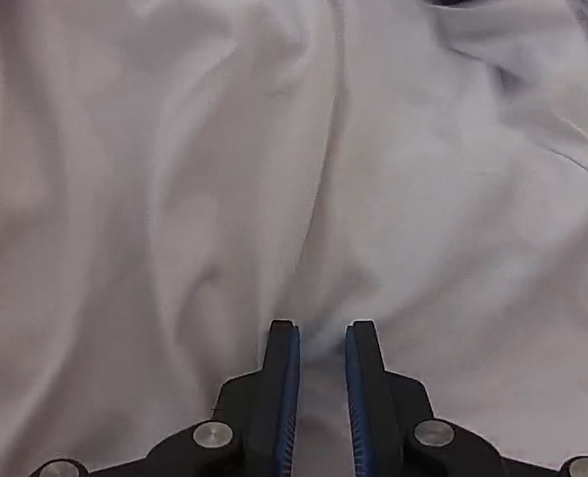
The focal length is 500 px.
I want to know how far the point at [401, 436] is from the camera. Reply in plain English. Measured from the camera, the point at [401, 436] is 7.9 centimeters away.
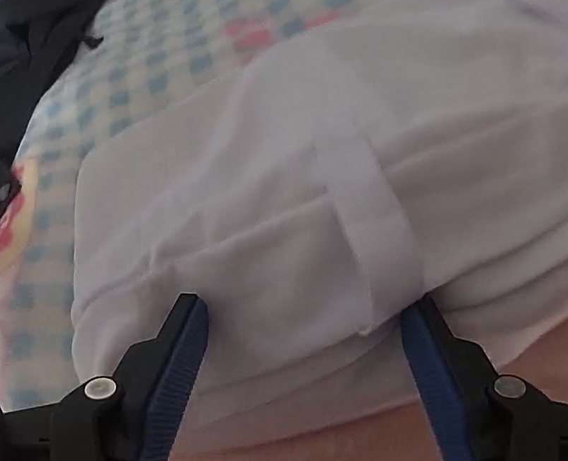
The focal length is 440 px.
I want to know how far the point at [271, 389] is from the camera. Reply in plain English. Measured from the camera, the point at [271, 389] is 12.5 centimeters away.
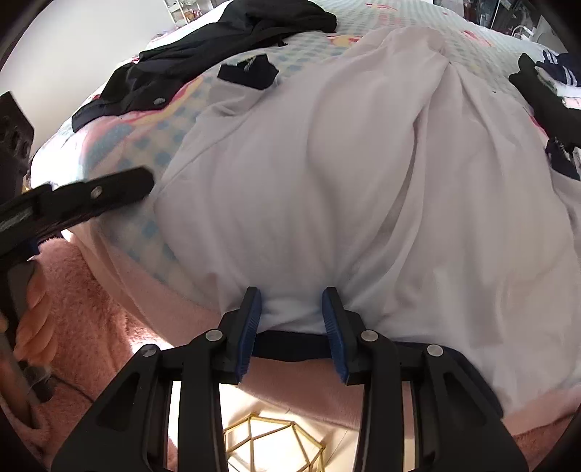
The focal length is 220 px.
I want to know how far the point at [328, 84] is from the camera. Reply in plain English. Measured from the camera, the point at [328, 84] is 12.6 centimeters away.
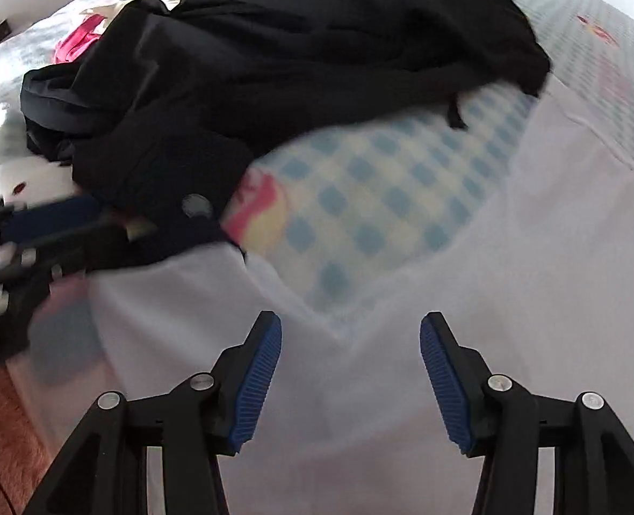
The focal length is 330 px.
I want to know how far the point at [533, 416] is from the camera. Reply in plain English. Measured from the camera, the point at [533, 416] is 5.9 centimeters away.
